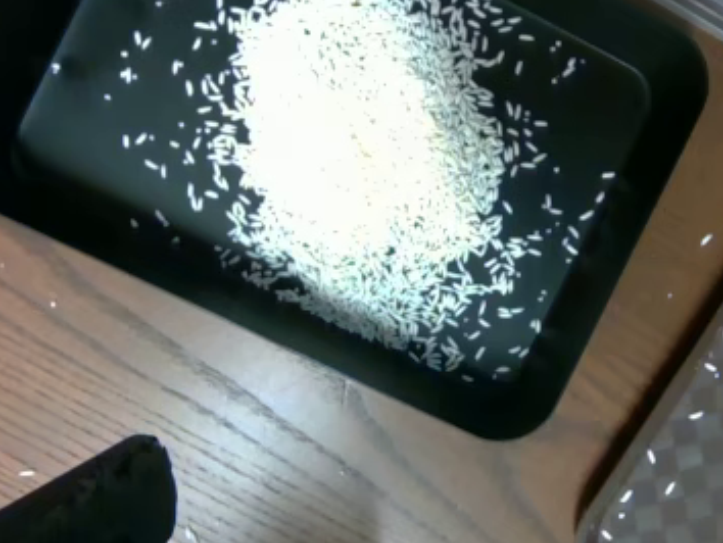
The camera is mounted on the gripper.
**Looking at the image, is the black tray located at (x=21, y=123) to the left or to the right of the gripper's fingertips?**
Left.

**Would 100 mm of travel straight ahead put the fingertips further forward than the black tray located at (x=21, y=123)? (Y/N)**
N.

